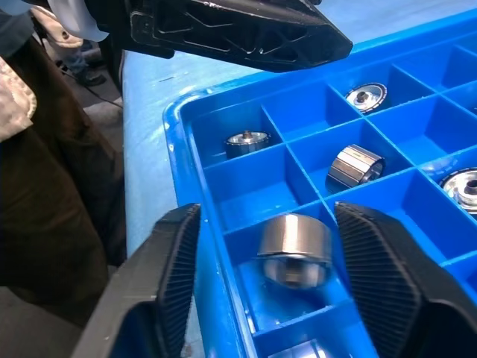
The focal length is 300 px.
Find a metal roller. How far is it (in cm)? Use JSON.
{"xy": [295, 249], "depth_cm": 13.3}
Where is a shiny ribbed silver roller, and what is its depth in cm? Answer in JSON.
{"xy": [356, 165], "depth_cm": 17.2}
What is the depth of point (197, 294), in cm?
11.5
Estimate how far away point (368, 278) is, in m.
0.08
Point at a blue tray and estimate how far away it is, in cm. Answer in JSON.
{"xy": [422, 130], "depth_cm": 21.9}
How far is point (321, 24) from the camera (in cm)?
10.1
